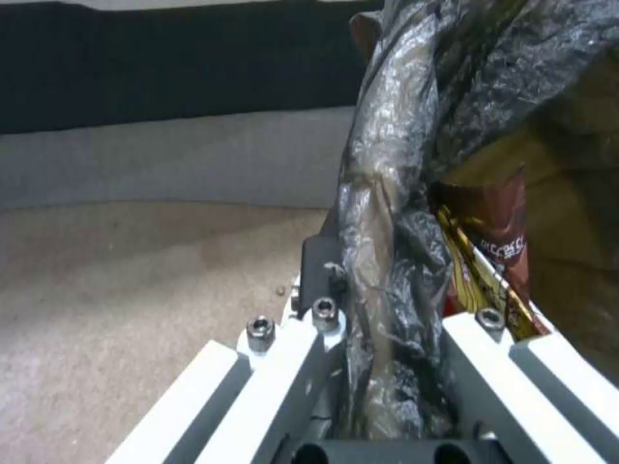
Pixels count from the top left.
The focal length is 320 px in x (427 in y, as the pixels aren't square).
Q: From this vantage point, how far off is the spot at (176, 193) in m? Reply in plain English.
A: From the viewpoint of this photo, the spot at (176, 193) is 0.571 m away.
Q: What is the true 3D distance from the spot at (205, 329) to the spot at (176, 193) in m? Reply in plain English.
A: Measured in 3D, the distance from the spot at (205, 329) to the spot at (176, 193) is 0.219 m.
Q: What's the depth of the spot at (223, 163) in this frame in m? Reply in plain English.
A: The distance from the camera to the spot at (223, 163) is 0.541 m.
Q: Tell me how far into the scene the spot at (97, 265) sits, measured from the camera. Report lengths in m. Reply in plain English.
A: In camera coordinates, the spot at (97, 265) has a depth of 0.511 m.
